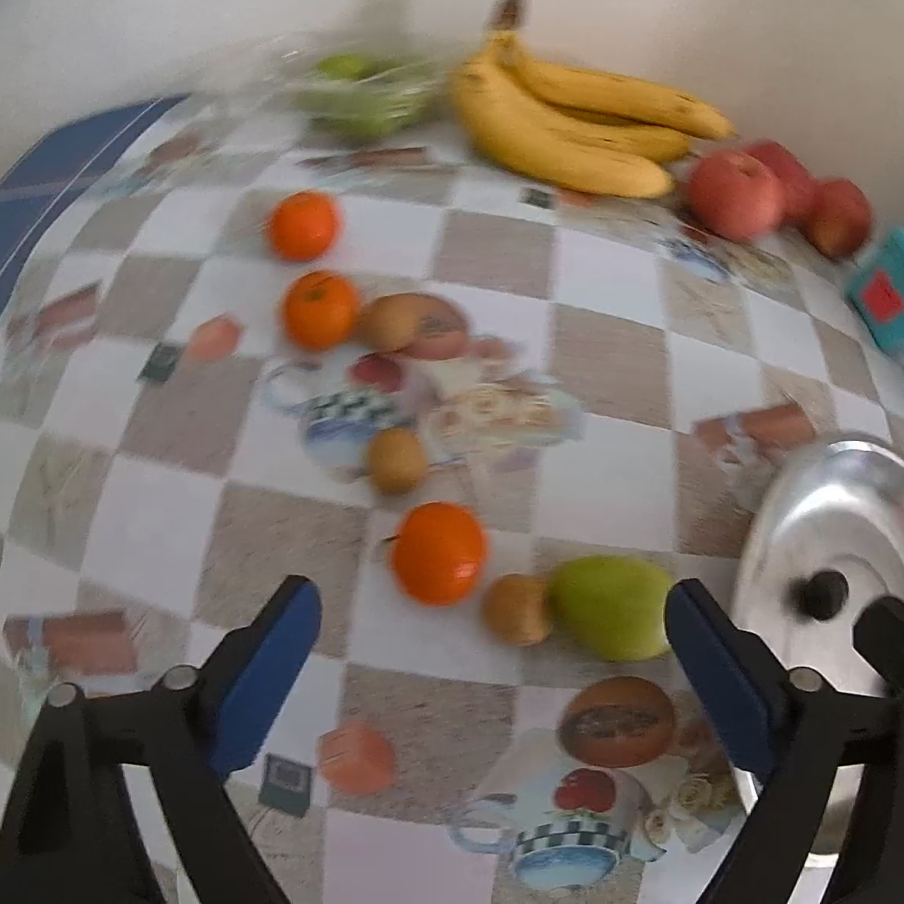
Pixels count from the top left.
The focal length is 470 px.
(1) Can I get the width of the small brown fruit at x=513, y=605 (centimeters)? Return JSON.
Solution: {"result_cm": 2.3}
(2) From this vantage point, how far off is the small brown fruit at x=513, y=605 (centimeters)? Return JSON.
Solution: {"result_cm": 15.7}
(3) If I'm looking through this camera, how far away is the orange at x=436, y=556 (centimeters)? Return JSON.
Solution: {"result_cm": 15.0}
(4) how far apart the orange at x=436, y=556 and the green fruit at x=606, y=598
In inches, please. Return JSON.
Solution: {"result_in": 2.4}
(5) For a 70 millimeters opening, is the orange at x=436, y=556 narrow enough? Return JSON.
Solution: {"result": true}
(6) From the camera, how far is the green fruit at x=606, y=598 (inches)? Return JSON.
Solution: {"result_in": 6.0}
